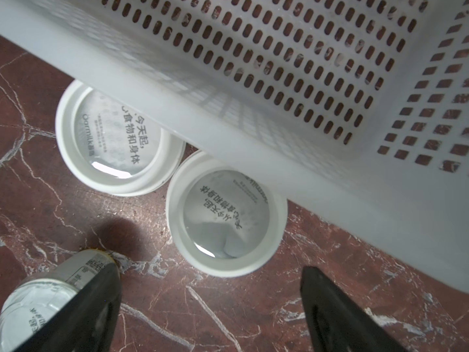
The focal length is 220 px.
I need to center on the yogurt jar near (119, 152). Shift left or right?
left
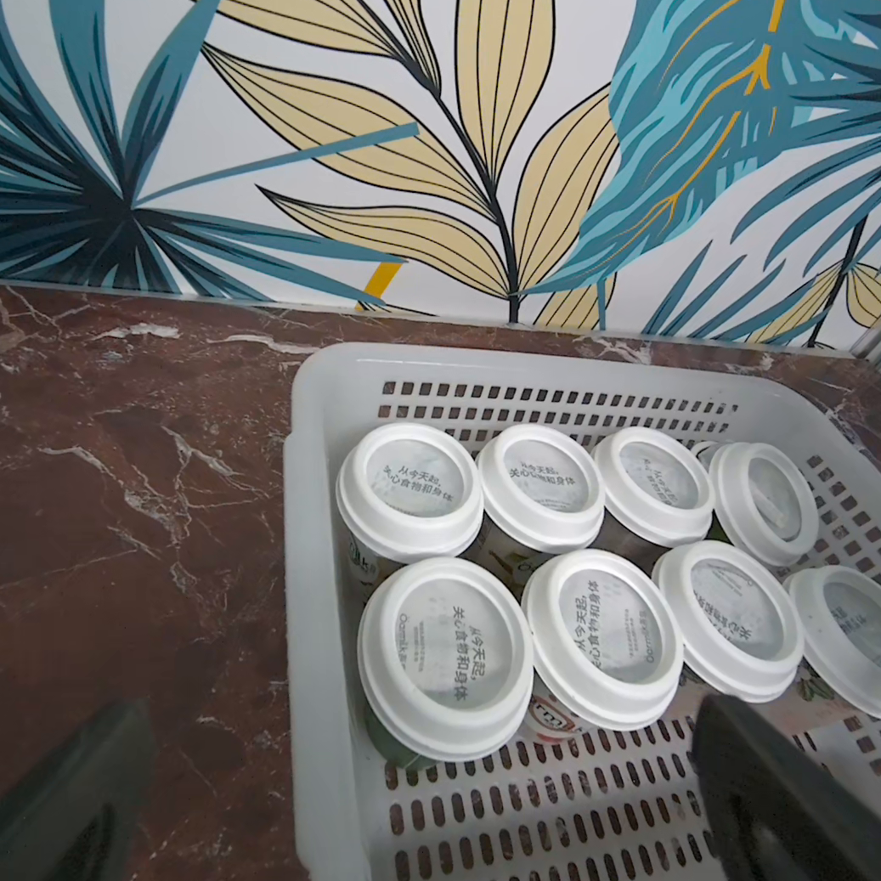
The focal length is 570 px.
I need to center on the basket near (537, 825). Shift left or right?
right
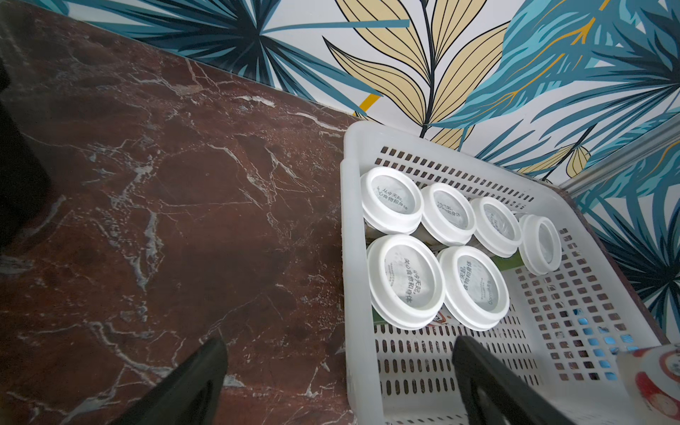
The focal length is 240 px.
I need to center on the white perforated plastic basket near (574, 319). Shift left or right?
right
